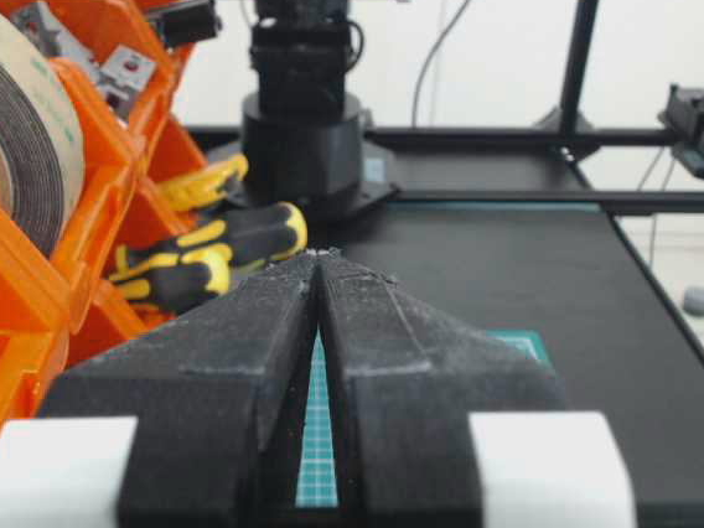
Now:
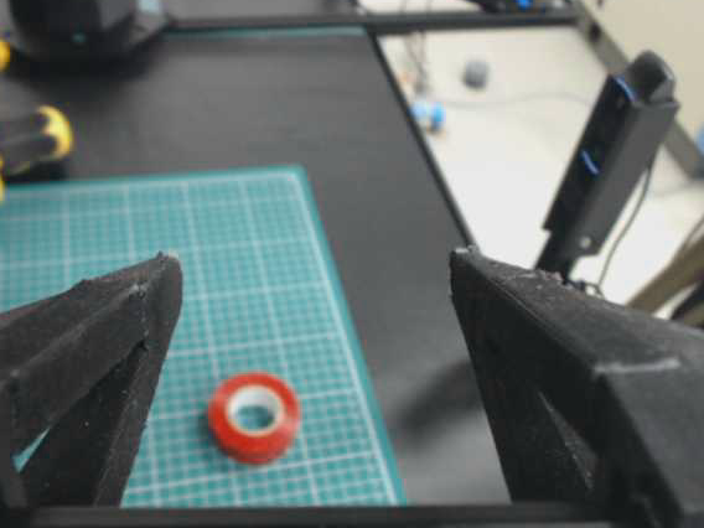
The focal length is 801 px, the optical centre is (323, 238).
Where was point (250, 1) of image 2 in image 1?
[475, 179]
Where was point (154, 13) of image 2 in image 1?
[378, 183]
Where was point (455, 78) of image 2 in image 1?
hidden
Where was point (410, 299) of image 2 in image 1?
[685, 490]
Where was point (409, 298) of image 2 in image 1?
[683, 489]
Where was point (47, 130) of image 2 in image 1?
[285, 224]
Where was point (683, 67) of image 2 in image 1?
out of view
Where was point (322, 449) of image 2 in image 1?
out of view
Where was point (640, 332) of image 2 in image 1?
on the gripper
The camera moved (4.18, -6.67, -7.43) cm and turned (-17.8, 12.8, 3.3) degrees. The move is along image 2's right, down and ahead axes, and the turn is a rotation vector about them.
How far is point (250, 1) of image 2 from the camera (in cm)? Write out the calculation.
Same point in image 1: (475, 179)
Lens distortion: small
Without the rotation = (475, 179) rotated by (17.8, -12.8, -3.3) degrees = (286, -87)
Shift in y = -87 − 1 = -88 px
Pixels from centre = -87 − 238 = -325 px
Depth = (focal length × move down − pixels from centre × move ahead) ÷ shift = (801 × (-6.67) − (-325) × (-7.43)) ÷ (-88) = (-5342.67 − 2414.75) ÷ (-88) = -7757.42 ÷ (-88) = 88.2 cm
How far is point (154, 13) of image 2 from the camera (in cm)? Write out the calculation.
Same point in image 1: (378, 183)
Lens distortion: small
Without the rotation = (378, 183) rotated by (17.8, -12.8, -3.3) degrees = (183, -82)
Shift in y = -82 − 13 = -95 px
Pixels from centre = -82 − 238 = -320 px
Depth = (focal length × move down − pixels from centre × move ahead) ÷ shift = (801 × (-6.67) − (-320) × (-7.43)) ÷ (-95) = (-5342.67 − 2377.6) ÷ (-95) = -7720.27 ÷ (-95) = 81.3 cm
